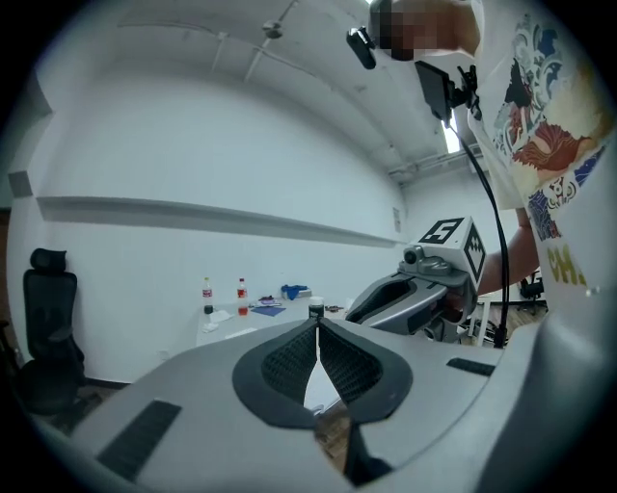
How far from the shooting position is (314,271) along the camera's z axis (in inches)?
62.20

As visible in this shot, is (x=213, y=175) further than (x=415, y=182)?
No

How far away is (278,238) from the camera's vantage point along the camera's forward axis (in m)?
1.347

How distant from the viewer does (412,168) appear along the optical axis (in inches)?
92.59

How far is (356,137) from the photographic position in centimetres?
194.9

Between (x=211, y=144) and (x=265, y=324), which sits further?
(x=211, y=144)

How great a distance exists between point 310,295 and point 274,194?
0.971 meters

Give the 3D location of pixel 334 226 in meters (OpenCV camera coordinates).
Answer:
(0.231, -0.216, 1.622)

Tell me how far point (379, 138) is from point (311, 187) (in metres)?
1.574

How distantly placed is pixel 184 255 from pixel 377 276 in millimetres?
2570

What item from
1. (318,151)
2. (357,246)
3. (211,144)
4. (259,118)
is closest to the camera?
(211,144)

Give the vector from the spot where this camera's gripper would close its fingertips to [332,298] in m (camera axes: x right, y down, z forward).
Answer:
(0.217, 0.578, 1.596)

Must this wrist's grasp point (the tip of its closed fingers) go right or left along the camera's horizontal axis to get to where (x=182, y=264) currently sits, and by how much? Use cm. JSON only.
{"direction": "left", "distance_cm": 95.7}

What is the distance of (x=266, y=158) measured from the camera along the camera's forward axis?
117.6 centimetres

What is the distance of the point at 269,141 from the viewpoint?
1.195 metres

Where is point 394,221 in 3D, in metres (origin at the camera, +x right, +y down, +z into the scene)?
(1.624, -0.482, 2.693)

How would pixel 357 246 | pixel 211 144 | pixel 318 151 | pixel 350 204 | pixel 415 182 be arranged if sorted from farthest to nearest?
pixel 415 182 → pixel 357 246 → pixel 350 204 → pixel 318 151 → pixel 211 144

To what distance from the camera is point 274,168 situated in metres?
1.220

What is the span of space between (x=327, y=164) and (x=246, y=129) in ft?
3.202

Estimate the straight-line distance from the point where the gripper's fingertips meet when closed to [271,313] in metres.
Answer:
0.933

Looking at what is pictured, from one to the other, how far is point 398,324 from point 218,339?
2.442 feet

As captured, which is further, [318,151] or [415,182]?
[415,182]

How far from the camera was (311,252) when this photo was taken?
1.572 metres

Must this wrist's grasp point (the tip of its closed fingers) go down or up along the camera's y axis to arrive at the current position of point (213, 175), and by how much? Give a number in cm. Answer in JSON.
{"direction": "up", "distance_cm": 57.9}

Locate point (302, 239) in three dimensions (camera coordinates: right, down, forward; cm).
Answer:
(-11.6, -6.9, 150.7)

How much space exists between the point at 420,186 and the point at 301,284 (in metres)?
3.446

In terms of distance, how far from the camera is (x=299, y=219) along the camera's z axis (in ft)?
4.429
